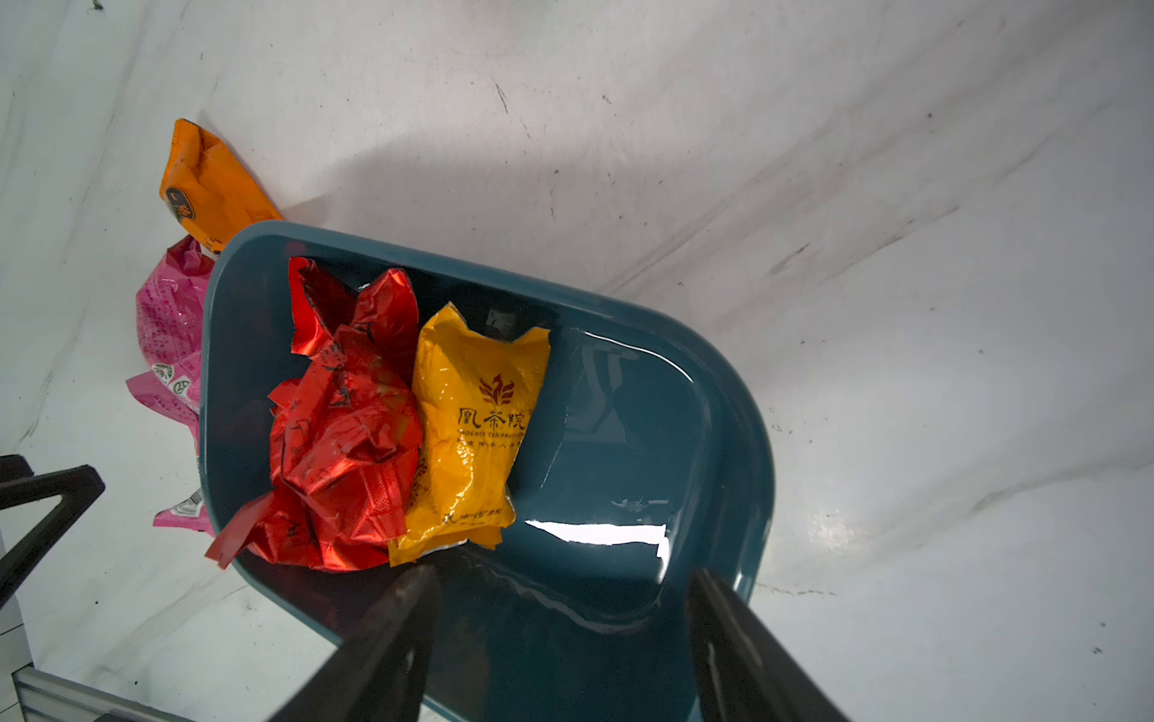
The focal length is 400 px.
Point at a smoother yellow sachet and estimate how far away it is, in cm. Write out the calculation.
Position in the image: (469, 425)
Endpoints: (442, 547), (486, 337)
Apparent size = √((486 - 442)² + (547 - 337)²) = 215 px
True size ≈ 9.0 cm
Depth = focal length × true size / apparent size = 400 × 9.0 / 215 = 16.7 cm
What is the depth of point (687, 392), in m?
0.17
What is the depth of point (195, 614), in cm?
33.7
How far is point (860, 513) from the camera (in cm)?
15.8
